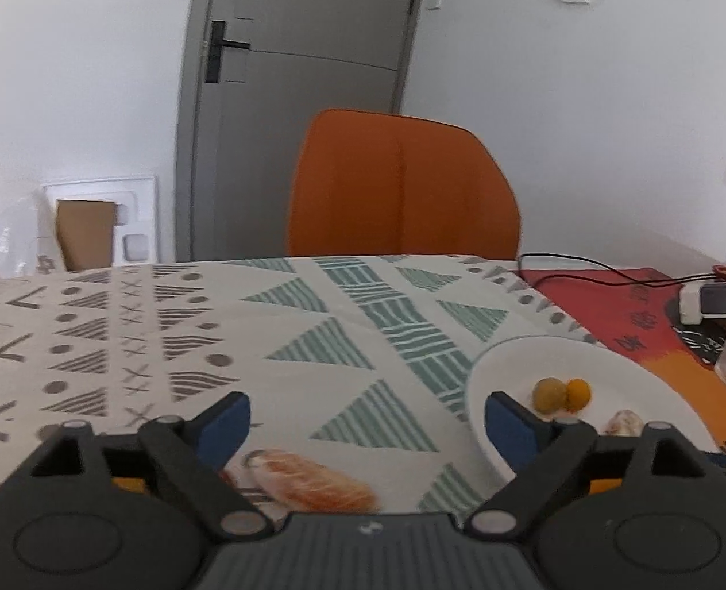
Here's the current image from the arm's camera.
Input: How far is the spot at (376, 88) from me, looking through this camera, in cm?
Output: approximately 158.5 centimetres
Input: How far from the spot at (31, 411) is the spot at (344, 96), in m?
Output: approximately 1.596 metres
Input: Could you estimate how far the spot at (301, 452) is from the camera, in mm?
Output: approximately 235 millimetres
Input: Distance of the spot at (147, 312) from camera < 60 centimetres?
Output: yes
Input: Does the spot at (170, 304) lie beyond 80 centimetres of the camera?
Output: no
